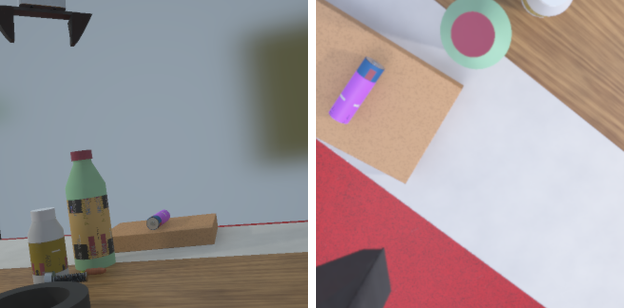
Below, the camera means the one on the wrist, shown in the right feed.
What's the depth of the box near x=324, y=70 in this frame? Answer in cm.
From the lens, the box near x=324, y=70 is about 41.2 cm away.
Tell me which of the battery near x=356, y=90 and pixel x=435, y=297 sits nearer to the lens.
Looking at the battery near x=356, y=90 and pixel x=435, y=297, what sits nearer the lens is the battery near x=356, y=90.
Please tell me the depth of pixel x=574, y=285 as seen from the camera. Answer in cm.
The camera sees pixel x=574, y=285 at a depth of 51.3 cm.
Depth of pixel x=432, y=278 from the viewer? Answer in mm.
Relative to the camera, pixel x=432, y=278 sits at a depth of 1494 mm.
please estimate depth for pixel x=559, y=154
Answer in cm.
The camera sees pixel x=559, y=154 at a depth of 45.3 cm.
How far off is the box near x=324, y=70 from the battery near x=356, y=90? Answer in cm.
As the crow flies, the battery near x=356, y=90 to the box near x=324, y=70 is 4.5 cm.
